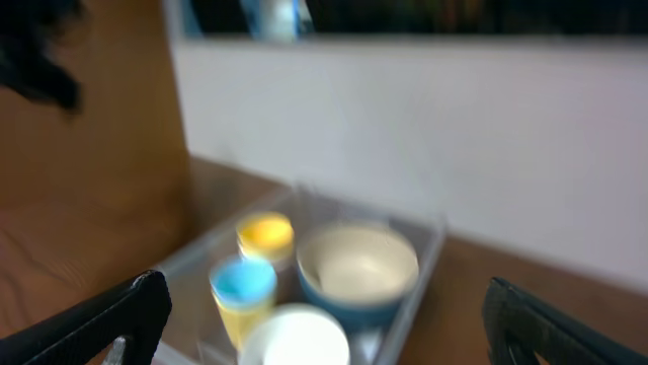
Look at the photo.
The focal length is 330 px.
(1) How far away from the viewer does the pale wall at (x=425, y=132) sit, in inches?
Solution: Around 26.4 inches
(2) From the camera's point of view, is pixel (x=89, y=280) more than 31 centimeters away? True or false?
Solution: True
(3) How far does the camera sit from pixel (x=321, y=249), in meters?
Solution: Around 0.523 meters
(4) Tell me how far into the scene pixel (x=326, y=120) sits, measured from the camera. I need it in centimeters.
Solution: Around 80.1 centimeters
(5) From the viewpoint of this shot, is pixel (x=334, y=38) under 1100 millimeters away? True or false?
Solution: True
